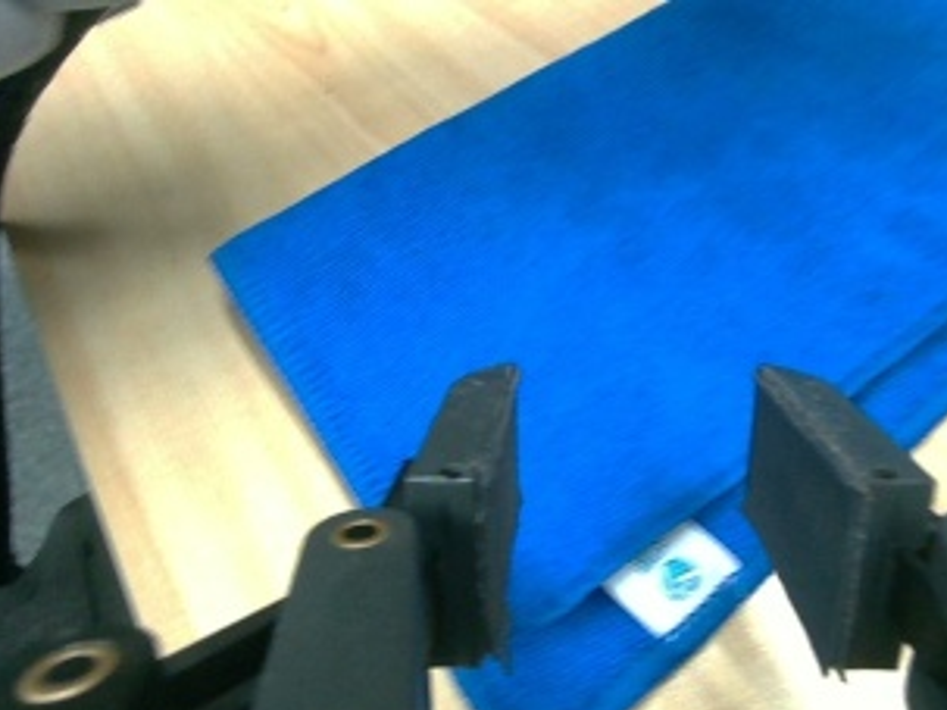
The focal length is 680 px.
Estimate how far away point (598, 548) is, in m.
0.14
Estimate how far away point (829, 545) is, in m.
0.07
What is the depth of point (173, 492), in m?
0.17
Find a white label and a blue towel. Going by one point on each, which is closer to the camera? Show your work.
White label: pixel (667, 583), depth: about 13.6 cm
Blue towel: pixel (820, 186), depth: about 18.5 cm
Compare the depths: 13.6 < 18.5
Closer: white label
